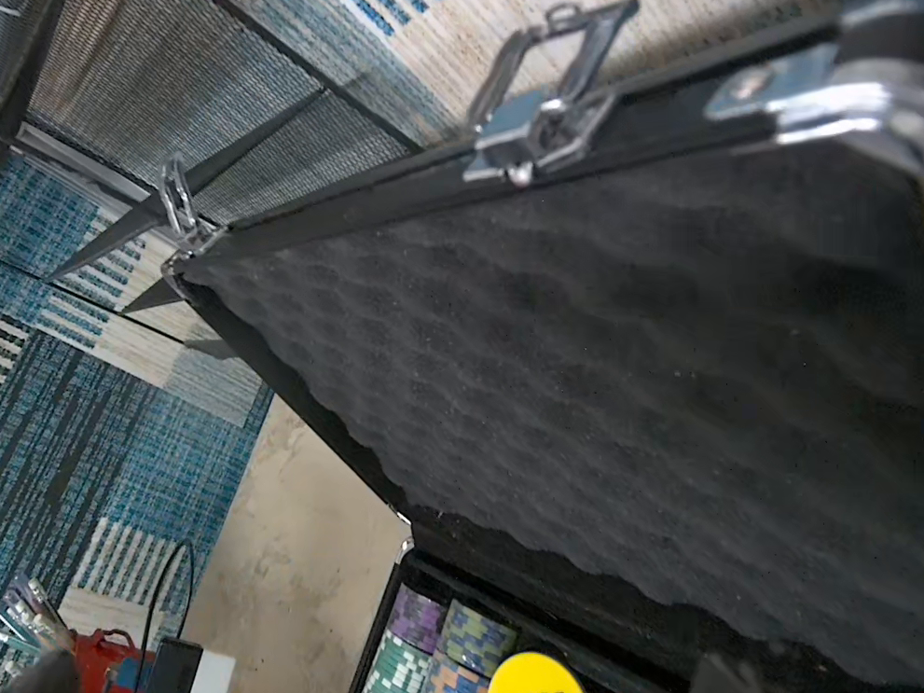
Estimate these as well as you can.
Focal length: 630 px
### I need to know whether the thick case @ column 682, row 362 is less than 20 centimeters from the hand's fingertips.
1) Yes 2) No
1

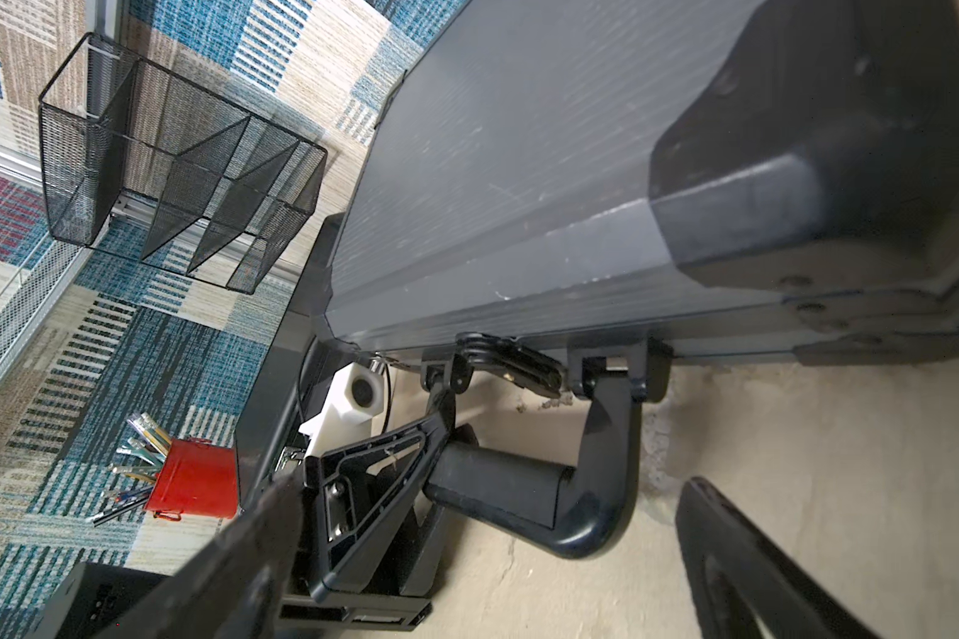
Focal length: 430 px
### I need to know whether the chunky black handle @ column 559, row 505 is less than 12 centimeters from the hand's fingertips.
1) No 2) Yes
2

